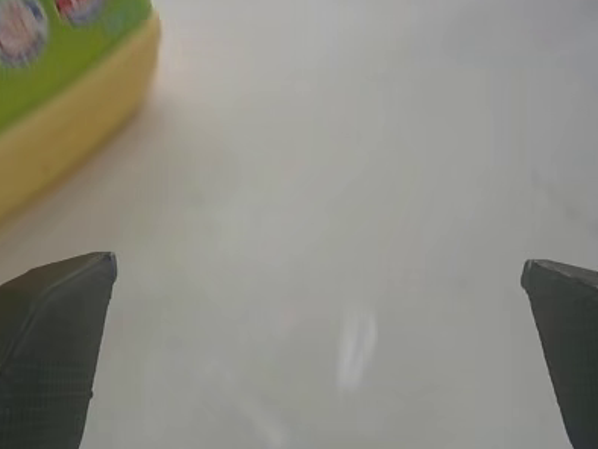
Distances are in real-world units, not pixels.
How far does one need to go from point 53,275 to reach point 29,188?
13.8 centimetres

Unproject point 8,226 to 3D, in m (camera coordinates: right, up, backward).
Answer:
(-0.101, -0.001, -0.203)

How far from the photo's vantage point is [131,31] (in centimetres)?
21.0

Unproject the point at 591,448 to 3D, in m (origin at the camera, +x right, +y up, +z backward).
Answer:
(0.040, -0.031, -0.081)

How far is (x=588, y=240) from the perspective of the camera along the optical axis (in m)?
0.208

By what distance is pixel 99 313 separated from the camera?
0.301ft

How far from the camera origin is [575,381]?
86mm

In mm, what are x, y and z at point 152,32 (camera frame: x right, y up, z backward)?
(-54, 71, -221)

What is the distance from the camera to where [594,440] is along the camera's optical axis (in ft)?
0.264

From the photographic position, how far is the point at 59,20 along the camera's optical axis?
0.595 feet

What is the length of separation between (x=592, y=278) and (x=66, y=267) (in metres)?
0.075

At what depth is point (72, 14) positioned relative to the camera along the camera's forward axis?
7.25 inches

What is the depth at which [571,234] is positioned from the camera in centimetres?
21.0

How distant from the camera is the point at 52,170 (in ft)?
0.681
